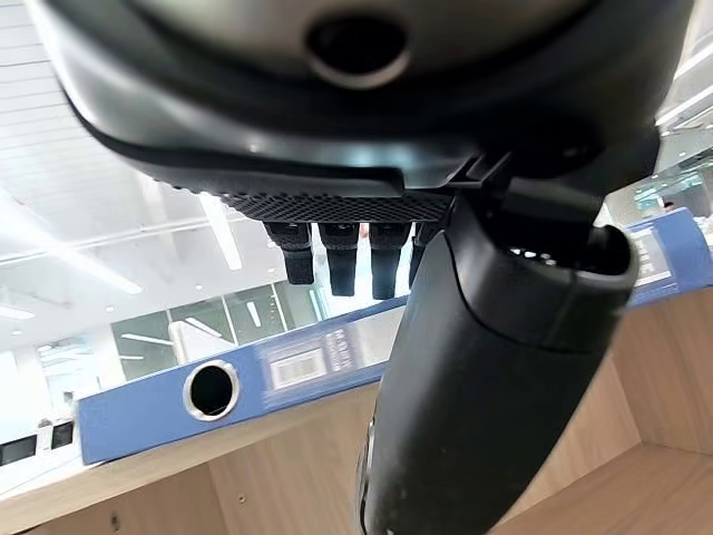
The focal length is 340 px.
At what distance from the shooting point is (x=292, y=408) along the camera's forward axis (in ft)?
0.566

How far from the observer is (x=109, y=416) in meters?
0.172

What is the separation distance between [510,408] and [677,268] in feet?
0.438

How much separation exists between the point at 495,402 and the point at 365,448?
54 mm

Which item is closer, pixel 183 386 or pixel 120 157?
pixel 120 157

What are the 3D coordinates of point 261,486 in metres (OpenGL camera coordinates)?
(-0.144, -0.262, -0.435)

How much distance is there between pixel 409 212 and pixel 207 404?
14.7 centimetres

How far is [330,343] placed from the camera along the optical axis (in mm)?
162

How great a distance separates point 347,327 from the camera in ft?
0.529

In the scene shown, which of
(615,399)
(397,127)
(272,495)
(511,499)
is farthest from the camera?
(615,399)

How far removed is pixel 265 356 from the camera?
0.546 feet

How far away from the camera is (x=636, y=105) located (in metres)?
0.047

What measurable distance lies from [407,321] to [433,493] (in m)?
0.037

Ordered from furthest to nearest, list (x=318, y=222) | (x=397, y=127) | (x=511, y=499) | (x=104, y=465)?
(x=104, y=465) → (x=318, y=222) → (x=511, y=499) → (x=397, y=127)

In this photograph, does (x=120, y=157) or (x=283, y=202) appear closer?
(x=120, y=157)

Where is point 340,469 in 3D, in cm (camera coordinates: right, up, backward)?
(-4.7, -26.2, -47.4)

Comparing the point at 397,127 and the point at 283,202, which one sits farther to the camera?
the point at 283,202

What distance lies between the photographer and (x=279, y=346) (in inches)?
6.53

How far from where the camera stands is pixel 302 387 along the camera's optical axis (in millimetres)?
161

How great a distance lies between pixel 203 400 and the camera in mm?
169

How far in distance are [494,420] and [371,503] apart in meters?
0.047

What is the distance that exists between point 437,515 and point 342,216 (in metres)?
0.074

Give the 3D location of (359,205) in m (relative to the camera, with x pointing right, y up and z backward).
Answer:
(-0.003, 0.018, -0.079)
